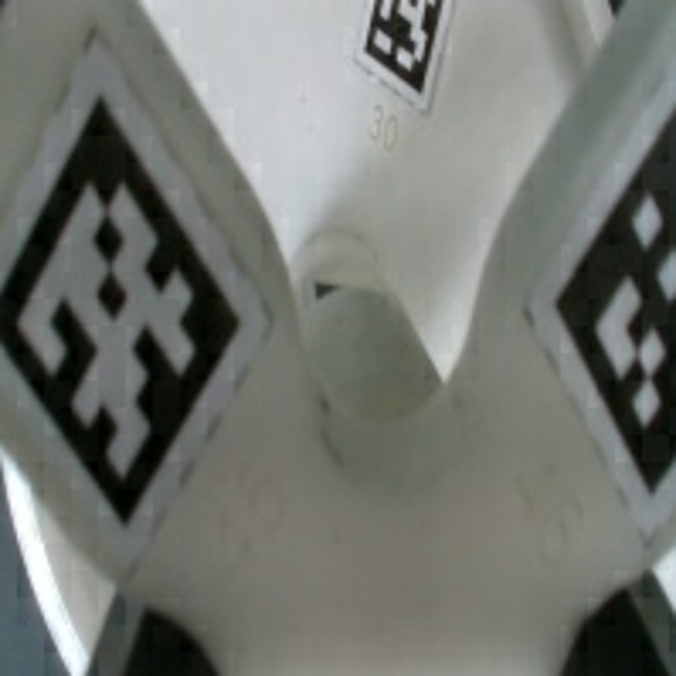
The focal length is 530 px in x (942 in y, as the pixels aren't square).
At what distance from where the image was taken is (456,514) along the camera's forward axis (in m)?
0.067

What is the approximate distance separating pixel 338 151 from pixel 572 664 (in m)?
0.121

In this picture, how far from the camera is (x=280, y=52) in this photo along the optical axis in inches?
6.56

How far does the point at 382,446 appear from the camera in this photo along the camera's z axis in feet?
0.237

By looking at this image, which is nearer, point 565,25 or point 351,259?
point 351,259

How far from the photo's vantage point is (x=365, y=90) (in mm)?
171

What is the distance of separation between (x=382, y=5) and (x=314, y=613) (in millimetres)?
127

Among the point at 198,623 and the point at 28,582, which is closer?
the point at 198,623

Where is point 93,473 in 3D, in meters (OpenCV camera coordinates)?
(-0.028, 0.009, 0.062)

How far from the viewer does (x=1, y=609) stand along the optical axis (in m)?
0.183

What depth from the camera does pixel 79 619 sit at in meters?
0.170

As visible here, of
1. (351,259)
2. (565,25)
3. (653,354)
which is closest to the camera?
(653,354)

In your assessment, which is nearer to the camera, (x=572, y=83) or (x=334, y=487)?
(x=334, y=487)

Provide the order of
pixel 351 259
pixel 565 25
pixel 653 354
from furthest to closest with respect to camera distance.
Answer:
pixel 565 25, pixel 351 259, pixel 653 354

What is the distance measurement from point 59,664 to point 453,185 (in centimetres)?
16.2

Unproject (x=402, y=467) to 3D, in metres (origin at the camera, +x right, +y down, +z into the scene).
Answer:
(0.008, 0.009, 0.070)

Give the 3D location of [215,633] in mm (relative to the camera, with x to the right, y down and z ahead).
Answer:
(-16, 21, 69)

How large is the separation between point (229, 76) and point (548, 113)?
10.4 centimetres

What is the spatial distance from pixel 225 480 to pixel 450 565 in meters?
0.029

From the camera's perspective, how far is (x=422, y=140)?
0.574 ft

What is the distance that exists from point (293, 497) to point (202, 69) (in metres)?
0.120

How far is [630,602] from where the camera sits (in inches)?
2.73

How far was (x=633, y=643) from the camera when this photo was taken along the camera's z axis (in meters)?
0.067
